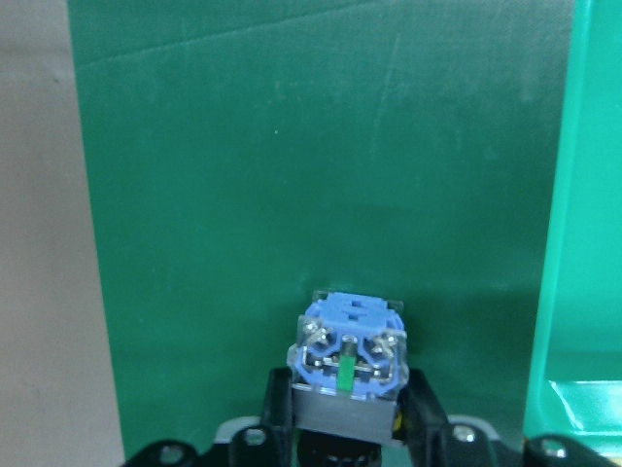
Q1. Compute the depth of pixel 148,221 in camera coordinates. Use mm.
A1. about 146 millimeters

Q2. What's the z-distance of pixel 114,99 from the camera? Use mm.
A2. about 136 millimeters

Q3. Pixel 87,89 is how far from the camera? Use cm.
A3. about 13.5 centimeters

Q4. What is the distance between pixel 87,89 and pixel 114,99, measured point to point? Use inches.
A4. about 0.3 inches

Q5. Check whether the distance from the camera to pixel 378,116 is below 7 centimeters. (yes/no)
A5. no

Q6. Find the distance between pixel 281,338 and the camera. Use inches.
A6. about 6.1 inches

